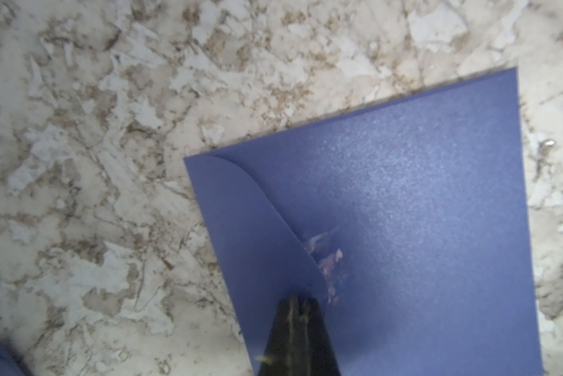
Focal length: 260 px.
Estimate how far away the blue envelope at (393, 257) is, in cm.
8.6
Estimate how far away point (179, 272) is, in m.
0.091
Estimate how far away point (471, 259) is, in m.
0.085
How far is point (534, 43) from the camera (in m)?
0.074
